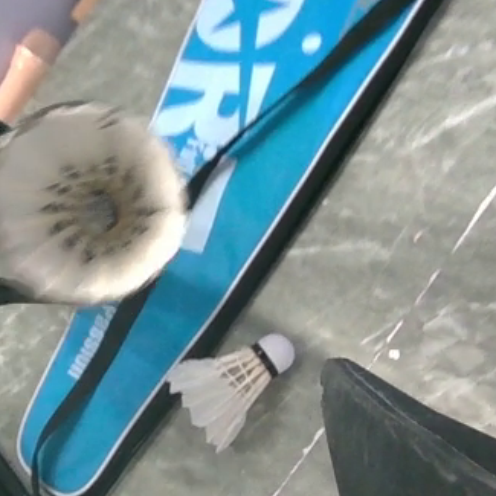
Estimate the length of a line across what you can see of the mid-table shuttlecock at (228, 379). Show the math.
True size ≈ 8.2 cm
Edge pixels: (191, 417), (274, 334)
Apparent size = √((274 − 191)² + (417 − 334)²) = 117 px
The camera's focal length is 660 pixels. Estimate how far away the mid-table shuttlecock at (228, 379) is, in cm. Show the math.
Depth = focal length × true size ÷ apparent size = 660 × 8.2 ÷ 117 = 46.3 cm
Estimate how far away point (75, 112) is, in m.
0.21
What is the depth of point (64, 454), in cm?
52.5
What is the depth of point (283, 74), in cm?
54.1
